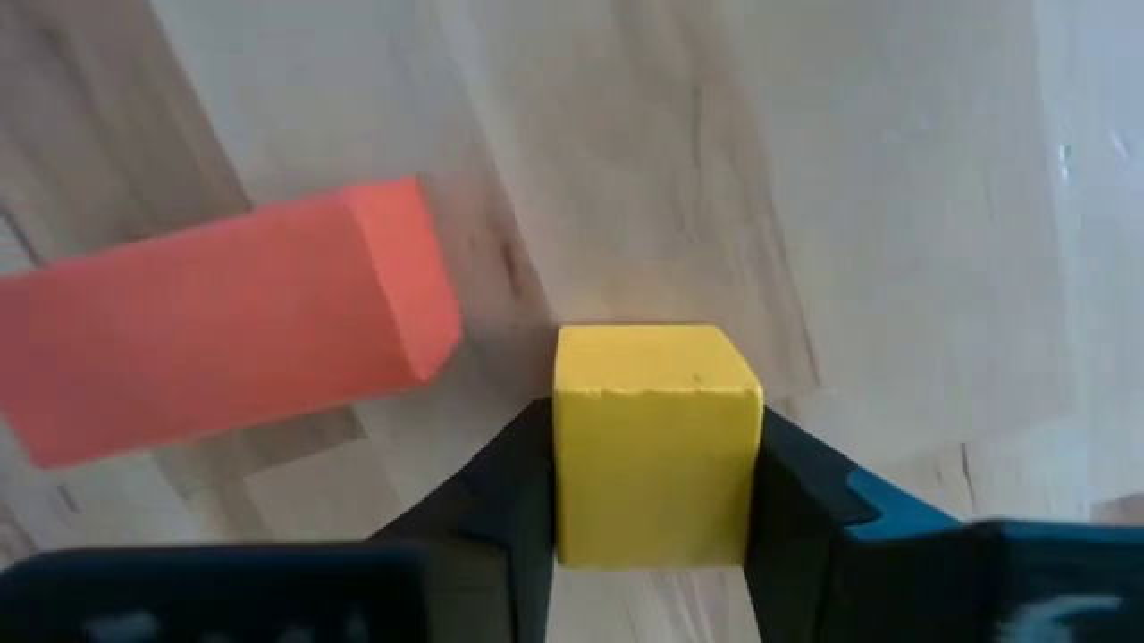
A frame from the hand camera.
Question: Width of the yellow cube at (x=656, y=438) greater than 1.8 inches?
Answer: No.

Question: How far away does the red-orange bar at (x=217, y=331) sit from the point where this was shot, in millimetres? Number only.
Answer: 79

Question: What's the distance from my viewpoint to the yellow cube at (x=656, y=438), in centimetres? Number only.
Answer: 8

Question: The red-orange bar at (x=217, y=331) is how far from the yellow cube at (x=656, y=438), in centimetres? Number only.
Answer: 6

